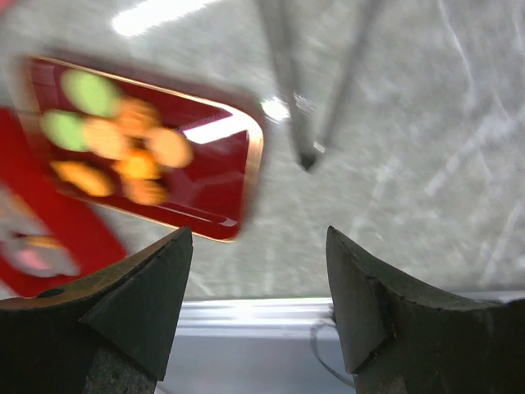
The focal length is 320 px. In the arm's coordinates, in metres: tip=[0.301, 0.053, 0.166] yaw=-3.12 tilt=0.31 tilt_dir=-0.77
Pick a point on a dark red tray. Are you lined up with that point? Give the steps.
Dark red tray: at (210, 192)
Going straight down, the gripper lands at: (306, 103)
Gap right in the picture ≈ -0.099 m
Gap up in the picture ≈ -0.108 m
Picture right, in the arm's axes = (cos(yaw), sin(yaw)) = (cos(-3.12), sin(-3.12)) = (-1.000, -0.022)
Picture up, in the arm's axes = (-sin(yaw), cos(yaw)) = (0.022, -1.000)
Move = gap right × picture right + gap up × picture up = -0.099 × (-1.000, -0.022) + (-0.108) × (0.022, -1.000) = (0.097, 0.110) m
Target = tip + move = (0.301, 0.053) + (0.097, 0.110) = (0.398, 0.163) m
Length of the move = √(0.097² + 0.110²) = 0.147 m
Lined up (within 0.02 m)? 0.147 ≥ 0.02, so no
